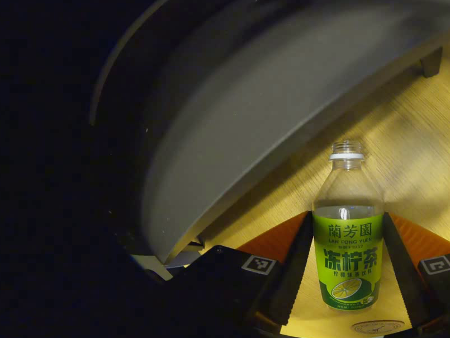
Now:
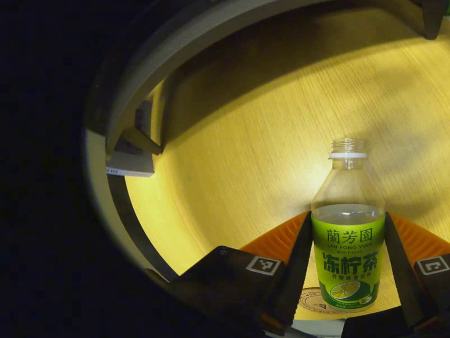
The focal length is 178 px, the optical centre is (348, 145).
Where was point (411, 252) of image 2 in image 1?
on the gripper
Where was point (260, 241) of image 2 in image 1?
on the gripper
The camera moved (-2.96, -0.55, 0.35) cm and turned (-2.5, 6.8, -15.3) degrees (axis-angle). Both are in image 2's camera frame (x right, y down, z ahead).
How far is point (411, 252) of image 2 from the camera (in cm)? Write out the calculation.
In image 1: it moves with the camera, so can't triangulate
Depth by eye ≈ 7.7 cm
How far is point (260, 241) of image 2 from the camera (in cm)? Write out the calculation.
In image 1: it moves with the camera, so can't triangulate
Depth by eye ≈ 8.3 cm
